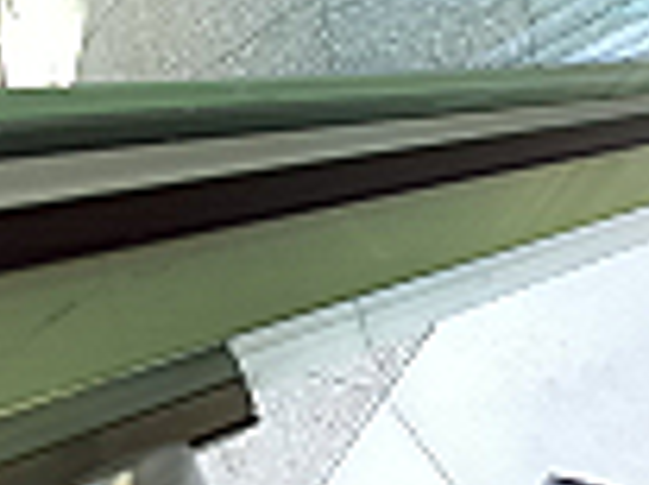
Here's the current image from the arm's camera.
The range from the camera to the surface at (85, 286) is 148 mm.
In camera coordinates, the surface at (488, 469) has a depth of 1192 mm.
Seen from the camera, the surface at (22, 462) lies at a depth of 161 mm.
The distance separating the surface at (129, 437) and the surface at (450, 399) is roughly 1168 mm.
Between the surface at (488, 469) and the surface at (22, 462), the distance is 1181 mm.
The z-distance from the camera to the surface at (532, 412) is 1121 mm.
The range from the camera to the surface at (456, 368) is 1238 mm.
